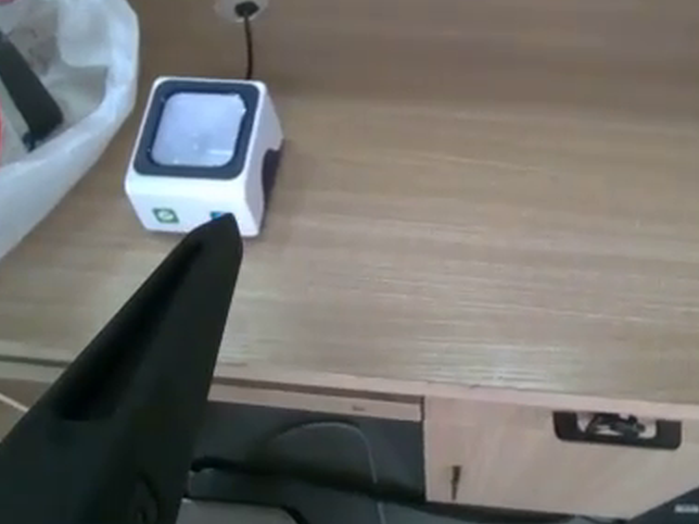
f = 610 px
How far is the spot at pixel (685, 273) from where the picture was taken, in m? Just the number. 0.451
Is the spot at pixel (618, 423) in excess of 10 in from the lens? Yes
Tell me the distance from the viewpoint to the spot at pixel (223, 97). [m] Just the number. 0.494
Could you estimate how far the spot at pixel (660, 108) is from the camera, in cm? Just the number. 53.2
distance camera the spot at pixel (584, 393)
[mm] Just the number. 418
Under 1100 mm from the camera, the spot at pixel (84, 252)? Yes
